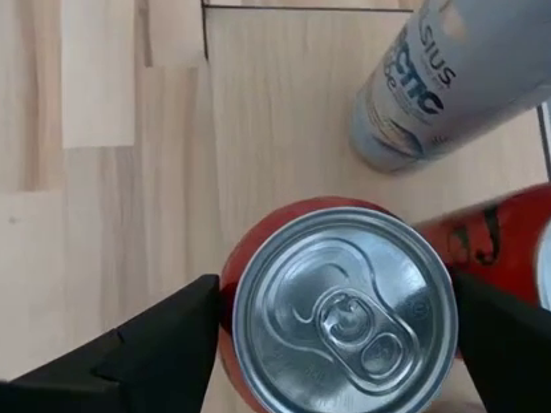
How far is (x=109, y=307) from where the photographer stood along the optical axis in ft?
0.83

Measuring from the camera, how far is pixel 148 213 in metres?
0.26

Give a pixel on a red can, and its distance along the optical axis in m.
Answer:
(337, 320), 0.100 m

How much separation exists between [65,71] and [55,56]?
0.036 ft

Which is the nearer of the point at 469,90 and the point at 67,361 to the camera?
the point at 67,361

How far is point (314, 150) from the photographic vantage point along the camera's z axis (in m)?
0.24

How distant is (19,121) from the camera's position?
0.862 ft

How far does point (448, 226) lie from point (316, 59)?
12.9 centimetres

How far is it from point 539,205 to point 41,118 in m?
0.26

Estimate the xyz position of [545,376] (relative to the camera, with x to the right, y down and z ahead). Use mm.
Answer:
(45, 28, 68)

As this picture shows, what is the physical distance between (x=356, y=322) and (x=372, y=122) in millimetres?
128

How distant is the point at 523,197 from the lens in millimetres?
131

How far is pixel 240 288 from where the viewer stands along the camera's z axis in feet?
0.32

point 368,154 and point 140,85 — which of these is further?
point 140,85

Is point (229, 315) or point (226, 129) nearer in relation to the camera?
point (229, 315)

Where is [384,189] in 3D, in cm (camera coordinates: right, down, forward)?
(6.1, -1.0, 23.7)

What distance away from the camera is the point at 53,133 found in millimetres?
264

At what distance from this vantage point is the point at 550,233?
112 millimetres
